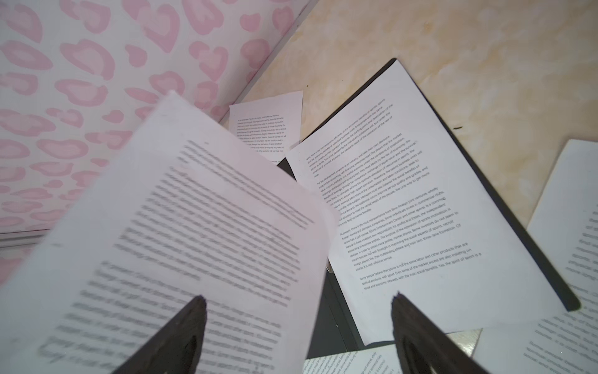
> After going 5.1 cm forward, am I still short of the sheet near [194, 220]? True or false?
true
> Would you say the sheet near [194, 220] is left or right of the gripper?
left
